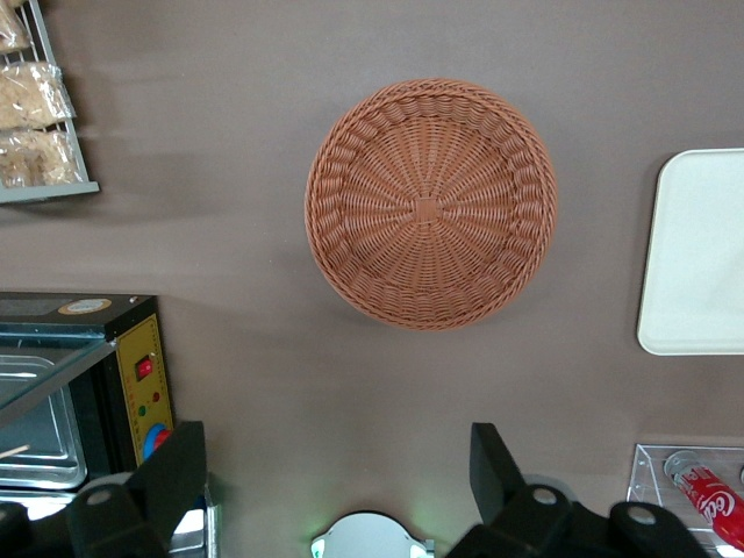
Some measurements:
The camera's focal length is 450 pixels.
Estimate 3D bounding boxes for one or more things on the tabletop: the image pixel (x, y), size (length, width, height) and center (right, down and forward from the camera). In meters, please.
1. round wicker basket: [430, 204]; [0.282, 0.282, 0.060]; [0.067, -0.082, 0.549] m

